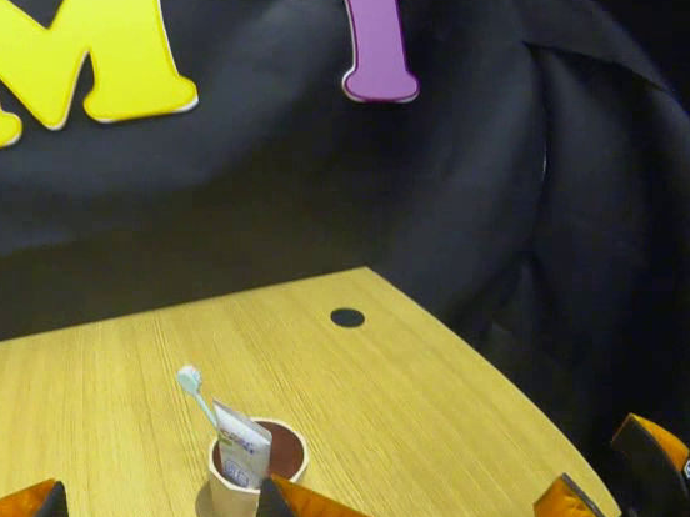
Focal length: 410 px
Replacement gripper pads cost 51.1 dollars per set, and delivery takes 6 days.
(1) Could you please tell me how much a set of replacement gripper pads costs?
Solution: A set of replacement gripper pads costs 51.1 dollars.
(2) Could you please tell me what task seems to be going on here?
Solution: Possibly handling toiletries on a table
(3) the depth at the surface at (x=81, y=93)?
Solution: About 27.6 centimetres
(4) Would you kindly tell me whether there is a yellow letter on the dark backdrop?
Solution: Yes, there is a yellow letter on the dark backdrop.
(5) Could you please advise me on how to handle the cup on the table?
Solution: Keep it upright and grip it gently
